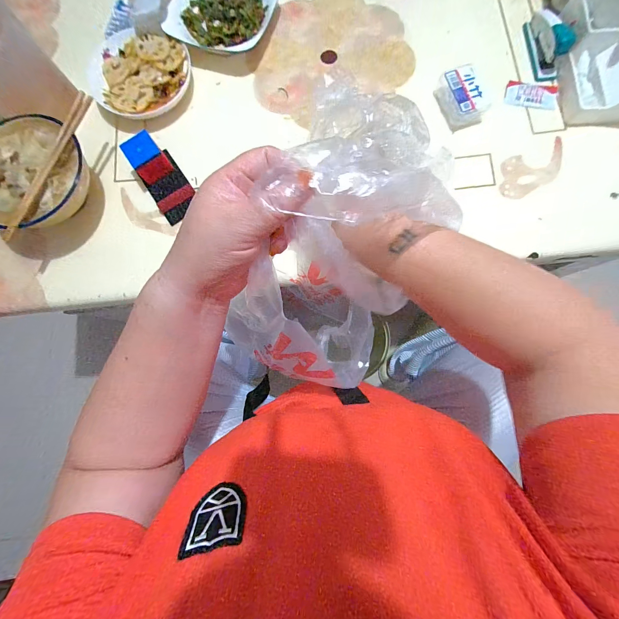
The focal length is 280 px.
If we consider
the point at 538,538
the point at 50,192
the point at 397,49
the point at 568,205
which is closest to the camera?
the point at 538,538

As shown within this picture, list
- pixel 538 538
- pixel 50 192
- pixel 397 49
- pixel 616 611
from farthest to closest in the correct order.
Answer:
1. pixel 397 49
2. pixel 50 192
3. pixel 538 538
4. pixel 616 611

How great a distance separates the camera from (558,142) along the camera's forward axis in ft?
1.48

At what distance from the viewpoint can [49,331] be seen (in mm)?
1076

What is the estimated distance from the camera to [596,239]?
0.43m

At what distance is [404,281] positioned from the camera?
27.9 cm

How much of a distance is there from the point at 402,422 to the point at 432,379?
290 mm

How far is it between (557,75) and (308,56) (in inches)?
16.26

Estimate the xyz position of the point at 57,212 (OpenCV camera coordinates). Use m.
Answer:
(-0.358, -0.138, 0.397)

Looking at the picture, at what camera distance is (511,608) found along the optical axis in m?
0.14

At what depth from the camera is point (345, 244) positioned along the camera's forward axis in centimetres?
30.9

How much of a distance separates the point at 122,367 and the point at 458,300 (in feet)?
0.95

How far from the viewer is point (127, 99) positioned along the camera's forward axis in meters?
0.46

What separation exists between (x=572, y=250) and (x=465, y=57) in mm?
375

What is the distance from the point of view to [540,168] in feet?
1.45

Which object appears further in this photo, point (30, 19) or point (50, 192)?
point (30, 19)

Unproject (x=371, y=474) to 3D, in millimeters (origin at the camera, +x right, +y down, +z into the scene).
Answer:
(48, 128, 218)

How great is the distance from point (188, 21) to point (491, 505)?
0.77 meters

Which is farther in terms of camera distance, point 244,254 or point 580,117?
point 580,117

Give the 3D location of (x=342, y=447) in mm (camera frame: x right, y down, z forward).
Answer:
(30, 123, 249)

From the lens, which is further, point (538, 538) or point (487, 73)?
point (487, 73)

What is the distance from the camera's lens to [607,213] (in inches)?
17.00

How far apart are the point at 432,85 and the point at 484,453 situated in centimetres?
55.5
